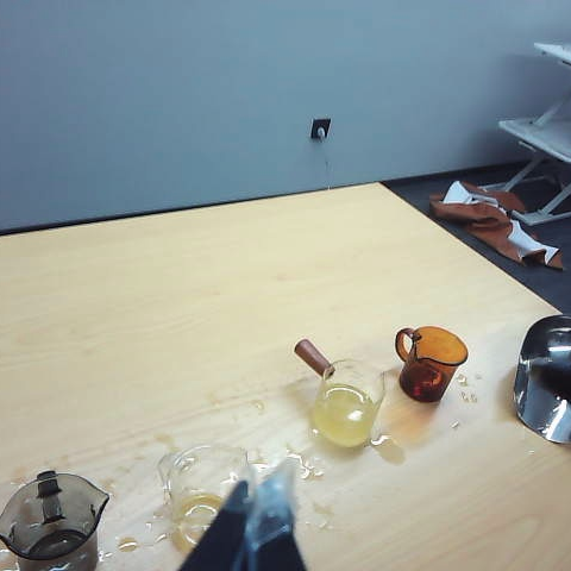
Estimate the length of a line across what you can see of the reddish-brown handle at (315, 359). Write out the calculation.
Physical span ≈ 3.9 cm
Edges: (298, 342), (325, 369)
Span in the image = sqrt((325 - 298)^2 + (369 - 342)^2) = 38 px
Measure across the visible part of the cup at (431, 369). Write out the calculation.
Physical span ≈ 7.9 cm
Edges: (431, 326), (431, 401)
Span in the image = 401 - 326 = 75 px
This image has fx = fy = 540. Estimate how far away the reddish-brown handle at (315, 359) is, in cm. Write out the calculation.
Depth = focal length * physical span / span in the image = 540 * 3.9 / 38 = 55.4 cm
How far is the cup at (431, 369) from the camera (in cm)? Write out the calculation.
Depth = focal length * physical span / span in the image = 540 * 7.9 / 75 = 56.9 cm
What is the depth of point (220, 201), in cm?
228.3
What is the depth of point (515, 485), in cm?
50.8
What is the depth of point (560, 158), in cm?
263.9
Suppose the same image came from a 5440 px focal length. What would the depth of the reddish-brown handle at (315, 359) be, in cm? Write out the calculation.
Depth = focal length * physical span / span in the image = 5440 * 3.9 / 38 = 558.3 cm
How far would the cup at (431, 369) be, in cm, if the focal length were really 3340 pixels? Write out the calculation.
Depth = focal length * physical span / span in the image = 3340 * 7.9 / 75 = 351.8 cm
